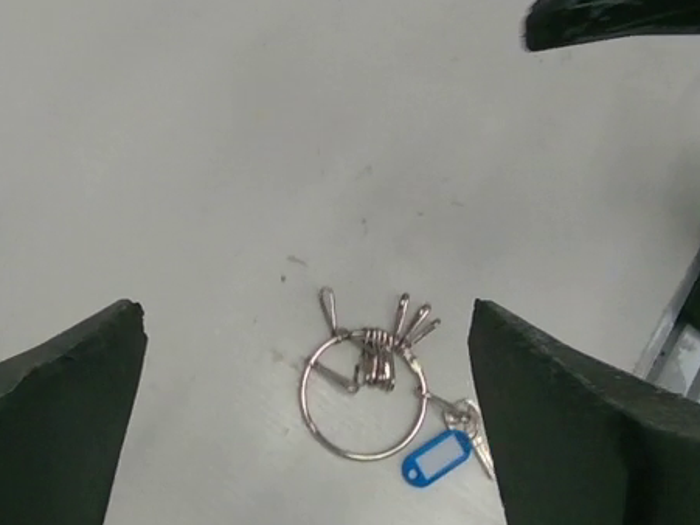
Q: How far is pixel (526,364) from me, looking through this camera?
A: 4.5 in
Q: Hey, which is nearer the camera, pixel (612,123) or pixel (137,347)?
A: Pixel (137,347)
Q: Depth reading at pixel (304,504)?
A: 15.0 in
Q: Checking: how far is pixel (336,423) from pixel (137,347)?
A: 10.7 in
